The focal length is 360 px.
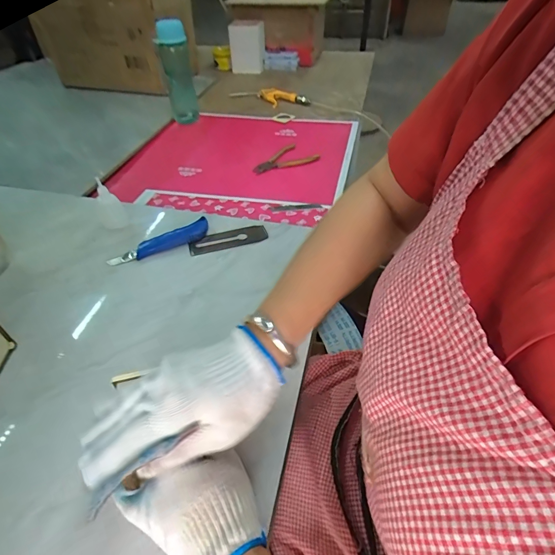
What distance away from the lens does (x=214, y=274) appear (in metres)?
0.559

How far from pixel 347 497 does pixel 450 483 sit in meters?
0.233

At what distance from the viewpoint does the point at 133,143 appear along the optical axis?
1.062 metres

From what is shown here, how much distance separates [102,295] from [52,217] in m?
0.269

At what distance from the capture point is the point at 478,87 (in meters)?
0.219

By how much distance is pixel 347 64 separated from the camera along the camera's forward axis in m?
1.283

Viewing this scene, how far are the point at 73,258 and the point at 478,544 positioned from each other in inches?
24.56

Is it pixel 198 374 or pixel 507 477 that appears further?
pixel 198 374

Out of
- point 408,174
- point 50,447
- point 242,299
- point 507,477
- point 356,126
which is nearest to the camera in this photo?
point 507,477

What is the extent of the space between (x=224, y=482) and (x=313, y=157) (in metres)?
0.708

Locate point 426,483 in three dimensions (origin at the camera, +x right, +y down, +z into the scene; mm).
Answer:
(66, 91, 158)

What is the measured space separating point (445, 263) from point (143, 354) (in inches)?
15.39

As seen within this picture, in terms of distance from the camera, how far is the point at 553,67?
0.574 ft

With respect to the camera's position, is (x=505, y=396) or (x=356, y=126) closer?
(x=505, y=396)

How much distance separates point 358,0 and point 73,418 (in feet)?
8.646

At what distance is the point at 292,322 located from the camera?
12.04 inches

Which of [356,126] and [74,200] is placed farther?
[356,126]

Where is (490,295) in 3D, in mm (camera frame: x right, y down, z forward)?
(99, 8, 167)

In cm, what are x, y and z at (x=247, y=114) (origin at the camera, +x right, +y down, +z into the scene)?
(-8.6, -46.4, 102.1)

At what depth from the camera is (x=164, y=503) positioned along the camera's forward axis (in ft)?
0.946

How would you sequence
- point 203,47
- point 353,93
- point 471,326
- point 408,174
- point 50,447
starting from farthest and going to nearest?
point 203,47
point 353,93
point 50,447
point 408,174
point 471,326

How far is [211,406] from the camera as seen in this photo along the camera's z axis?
25.9 cm

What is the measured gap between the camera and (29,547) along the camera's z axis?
12.47 inches
